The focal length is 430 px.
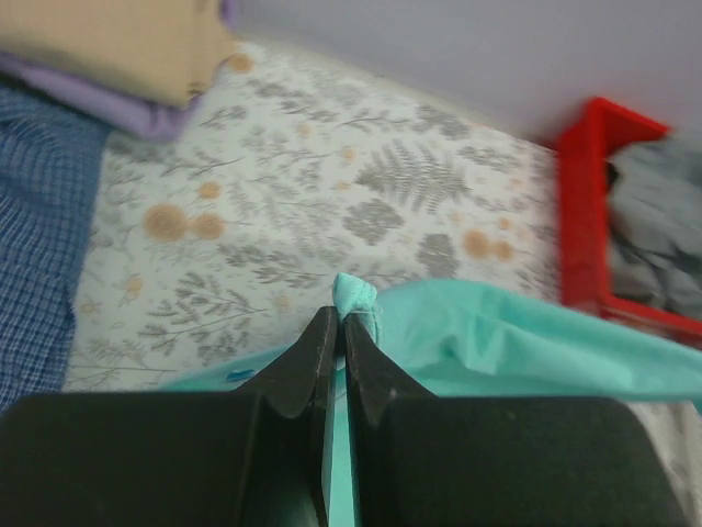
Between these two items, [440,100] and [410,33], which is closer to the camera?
[410,33]

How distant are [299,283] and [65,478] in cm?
41.7

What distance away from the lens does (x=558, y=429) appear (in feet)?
0.10

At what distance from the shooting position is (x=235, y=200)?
44.5 centimetres

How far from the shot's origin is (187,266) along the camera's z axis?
0.41 m

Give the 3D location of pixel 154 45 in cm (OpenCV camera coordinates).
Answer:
(-15.5, -18.3, 35.1)

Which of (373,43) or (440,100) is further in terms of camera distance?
(440,100)

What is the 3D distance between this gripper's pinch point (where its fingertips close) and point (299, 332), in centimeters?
29.0

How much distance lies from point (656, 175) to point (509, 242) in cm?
26.9

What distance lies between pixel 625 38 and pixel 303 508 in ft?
2.00

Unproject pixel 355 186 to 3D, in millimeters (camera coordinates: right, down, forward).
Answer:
(16, -94, 498)

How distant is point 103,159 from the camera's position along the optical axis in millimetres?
412

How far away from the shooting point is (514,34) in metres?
0.49

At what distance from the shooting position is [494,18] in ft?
1.57

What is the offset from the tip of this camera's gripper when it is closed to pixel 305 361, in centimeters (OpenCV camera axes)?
(-0.7, 0.3, -5.4)

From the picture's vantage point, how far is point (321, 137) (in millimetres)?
500

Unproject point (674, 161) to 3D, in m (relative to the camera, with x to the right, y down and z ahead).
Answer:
(0.481, -0.153, 0.617)

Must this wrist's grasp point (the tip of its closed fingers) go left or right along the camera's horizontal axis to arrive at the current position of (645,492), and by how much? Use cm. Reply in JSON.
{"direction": "right", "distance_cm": 2.2}

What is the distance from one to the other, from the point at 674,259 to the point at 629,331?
309mm

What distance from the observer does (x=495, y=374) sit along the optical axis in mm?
366

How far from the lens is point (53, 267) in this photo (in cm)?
33.9

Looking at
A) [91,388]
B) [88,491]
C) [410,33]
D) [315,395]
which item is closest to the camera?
[88,491]

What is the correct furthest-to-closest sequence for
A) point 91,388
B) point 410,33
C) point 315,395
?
point 410,33 > point 91,388 > point 315,395

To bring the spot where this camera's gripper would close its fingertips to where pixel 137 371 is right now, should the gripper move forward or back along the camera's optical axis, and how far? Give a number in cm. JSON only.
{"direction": "forward", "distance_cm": 22.5}

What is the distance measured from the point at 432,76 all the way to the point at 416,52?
45 mm

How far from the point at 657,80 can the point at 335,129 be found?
410mm
